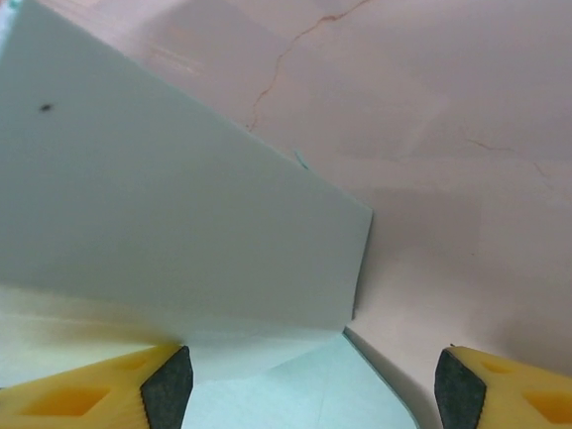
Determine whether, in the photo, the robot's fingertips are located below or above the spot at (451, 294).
Below.
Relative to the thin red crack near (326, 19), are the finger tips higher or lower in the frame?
Lower.
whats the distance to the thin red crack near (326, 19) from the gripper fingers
About 12.4 cm.
